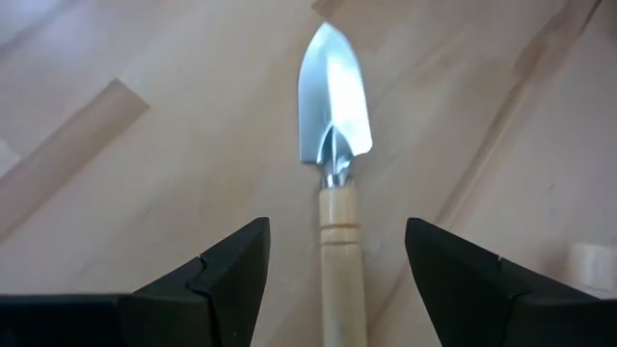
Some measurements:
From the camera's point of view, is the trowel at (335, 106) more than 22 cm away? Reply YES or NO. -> NO.
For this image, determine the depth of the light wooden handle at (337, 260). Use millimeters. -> It's about 129 mm away.
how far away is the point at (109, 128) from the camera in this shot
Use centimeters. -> 14.3 cm, roughly.
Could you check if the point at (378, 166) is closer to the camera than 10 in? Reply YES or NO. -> YES.
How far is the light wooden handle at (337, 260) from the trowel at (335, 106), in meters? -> Straight line: 0.069 m.
